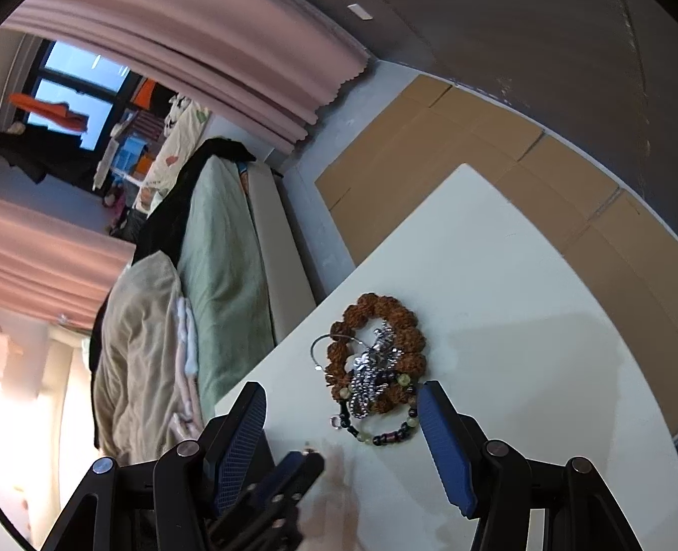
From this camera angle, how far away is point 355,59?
1.234m

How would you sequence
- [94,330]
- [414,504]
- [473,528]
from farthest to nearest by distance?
[94,330]
[414,504]
[473,528]

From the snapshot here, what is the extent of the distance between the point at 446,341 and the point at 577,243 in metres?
0.523

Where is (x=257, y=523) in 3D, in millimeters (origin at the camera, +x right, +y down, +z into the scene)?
(-50, 148, 137)

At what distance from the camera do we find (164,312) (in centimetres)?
62.4

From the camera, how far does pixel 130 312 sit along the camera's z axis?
0.619 metres

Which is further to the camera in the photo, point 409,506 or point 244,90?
point 244,90

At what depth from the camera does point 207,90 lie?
1.136 metres

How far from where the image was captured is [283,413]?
284 millimetres

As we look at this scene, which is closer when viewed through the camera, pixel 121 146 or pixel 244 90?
pixel 244 90

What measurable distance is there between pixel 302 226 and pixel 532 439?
1.192 m

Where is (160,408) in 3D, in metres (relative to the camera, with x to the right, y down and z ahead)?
(-0.333, 0.236, 0.464)

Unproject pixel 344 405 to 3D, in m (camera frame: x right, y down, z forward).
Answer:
(0.004, 0.093, 0.209)

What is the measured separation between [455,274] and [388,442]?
4.96 inches

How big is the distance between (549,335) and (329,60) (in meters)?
1.521

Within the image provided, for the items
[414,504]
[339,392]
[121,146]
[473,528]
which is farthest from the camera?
[121,146]

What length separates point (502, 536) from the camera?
0.126ft

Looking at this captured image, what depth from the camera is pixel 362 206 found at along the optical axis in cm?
102.1

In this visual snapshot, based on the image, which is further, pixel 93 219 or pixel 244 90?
pixel 93 219

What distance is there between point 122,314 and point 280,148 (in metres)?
1.133

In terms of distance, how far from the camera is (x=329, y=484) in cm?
21.3

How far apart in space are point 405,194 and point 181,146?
121.7 cm

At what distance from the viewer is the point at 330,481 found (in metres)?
0.213
